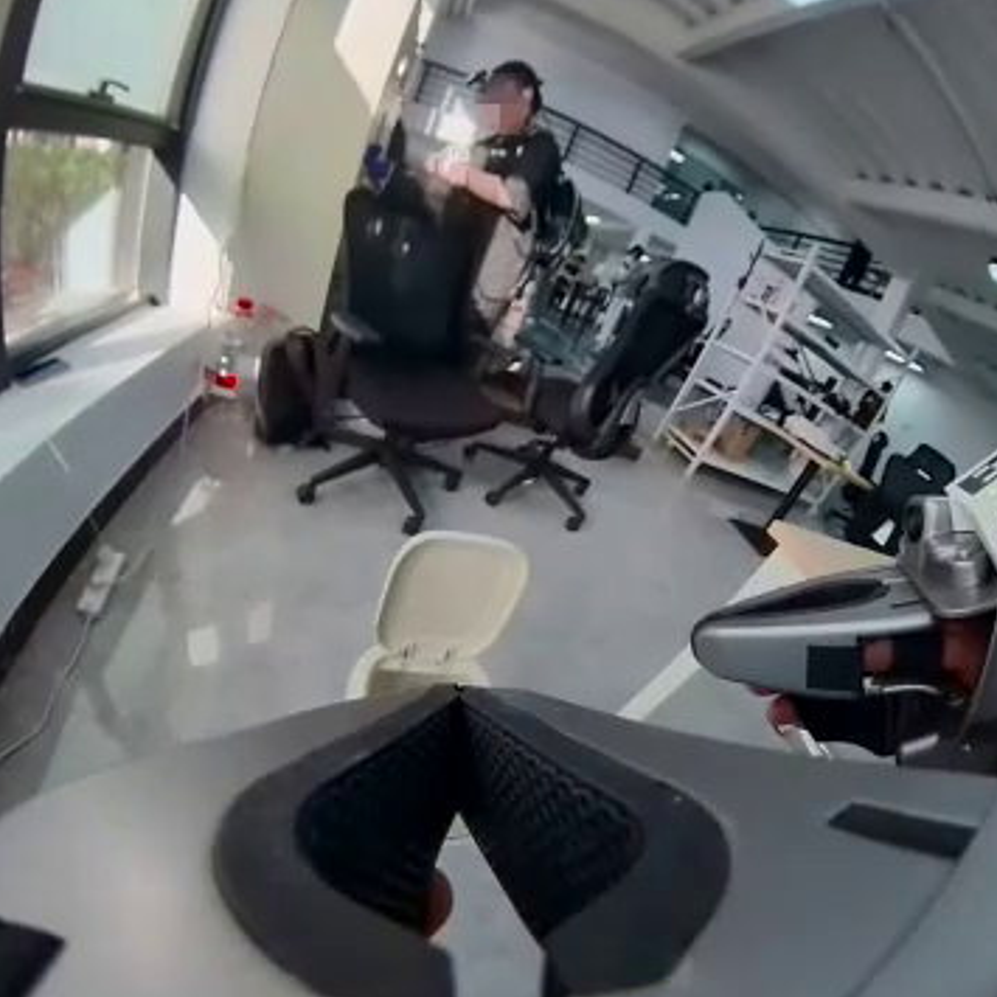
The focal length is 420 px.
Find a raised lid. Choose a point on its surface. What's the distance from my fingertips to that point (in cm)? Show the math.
Where the fingertips would meet: pixel (479, 671), depth ≈ 11.0 cm
Raised lid: pixel (453, 599), depth ≈ 58.5 cm
Forward = object depth − fingertip depth = 58.5 − 11.0 = 47.5 cm
Right of the fingertips ≈ -0.3 cm
Down from the fingertips ≈ 12.0 cm
Straight-line distance = √(forward² + right² + down²) = √(47.5² + (-0.3)² + 12.0²) = 49.0 cm
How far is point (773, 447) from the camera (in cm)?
359.5
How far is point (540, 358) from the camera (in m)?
1.554
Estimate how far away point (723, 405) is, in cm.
313.5
